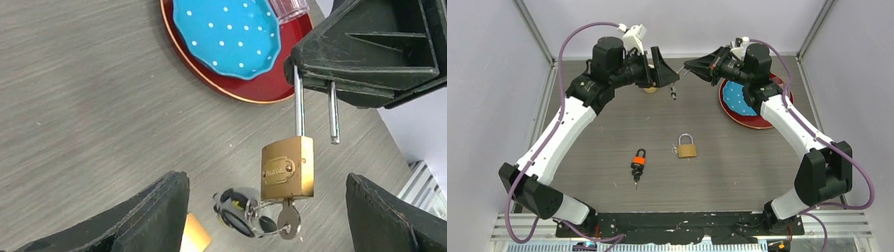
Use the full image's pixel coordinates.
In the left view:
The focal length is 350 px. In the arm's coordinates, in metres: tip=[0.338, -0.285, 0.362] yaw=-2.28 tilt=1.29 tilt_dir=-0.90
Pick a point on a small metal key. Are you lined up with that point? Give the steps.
Small metal key: pixel (289, 224)
Going straight down, the gripper lands at: (259, 182)
Gap right in the picture ≈ 0.014 m
Gap up in the picture ≈ -0.018 m
Picture right, in the arm's axes = (cos(yaw), sin(yaw)) = (cos(-2.28), sin(-2.28)) = (-0.651, -0.759)
Picture up, in the arm's axes = (-sin(yaw), cos(yaw)) = (0.759, -0.651)
Move = gap right × picture right + gap up × picture up = 0.014 × (-0.651, -0.759) + (-0.018) × (0.759, -0.651) = (-0.023, 0.001) m
New position = tip + move = (0.338, -0.285) + (-0.023, 0.001) = (0.315, -0.284) m
Distance to move = √((-0.023)² + 0.001²) = 0.023 m
Lined up (within 0.02 m)? 0.023 ≥ 0.02, so no
